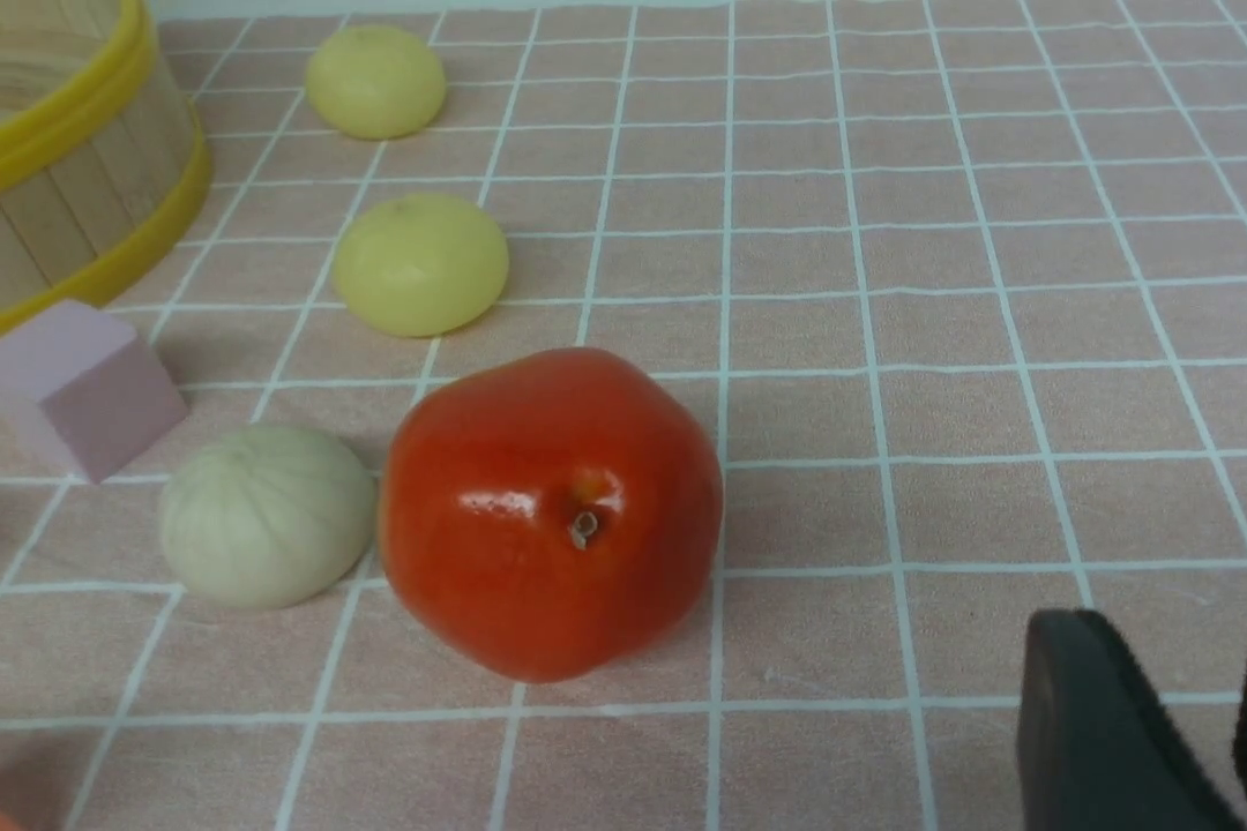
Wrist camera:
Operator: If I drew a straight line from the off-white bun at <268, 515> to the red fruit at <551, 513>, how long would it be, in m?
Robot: The estimated distance from the red fruit at <551, 513> to the off-white bun at <268, 515> is 0.097 m.
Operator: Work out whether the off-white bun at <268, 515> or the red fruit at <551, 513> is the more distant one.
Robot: Of the pair the off-white bun at <268, 515> and the red fruit at <551, 513>, the one farther out is the off-white bun.
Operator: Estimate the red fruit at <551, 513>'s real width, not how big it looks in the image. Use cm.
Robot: A gripper closing on the red fruit at <551, 513> needs an opening of about 7.6 cm.
